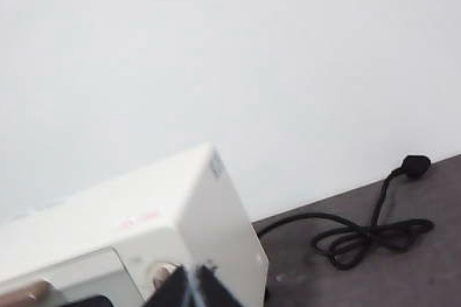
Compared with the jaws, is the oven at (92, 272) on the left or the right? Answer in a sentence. With the gripper as reference, the oven at (92, 272) sits to the left.
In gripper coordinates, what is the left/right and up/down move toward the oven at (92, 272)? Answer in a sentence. To line the gripper up with the oven at (92, 272) in its own frame, it should move 9.2 cm to the left and 18.3 cm down.
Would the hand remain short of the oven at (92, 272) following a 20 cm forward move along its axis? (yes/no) Yes
